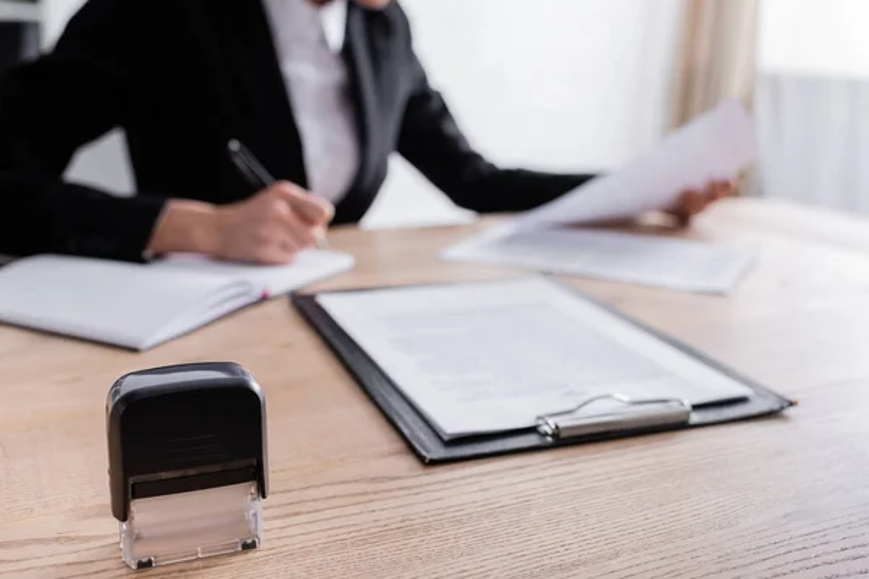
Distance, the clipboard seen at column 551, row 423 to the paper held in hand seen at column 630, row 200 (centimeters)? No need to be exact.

49 cm

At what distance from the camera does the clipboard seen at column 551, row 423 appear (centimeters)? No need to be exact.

73 cm

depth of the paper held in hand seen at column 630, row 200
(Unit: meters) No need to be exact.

1.18 m

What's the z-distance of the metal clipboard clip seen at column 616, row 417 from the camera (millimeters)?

735 mm

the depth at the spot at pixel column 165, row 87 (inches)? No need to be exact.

48 in

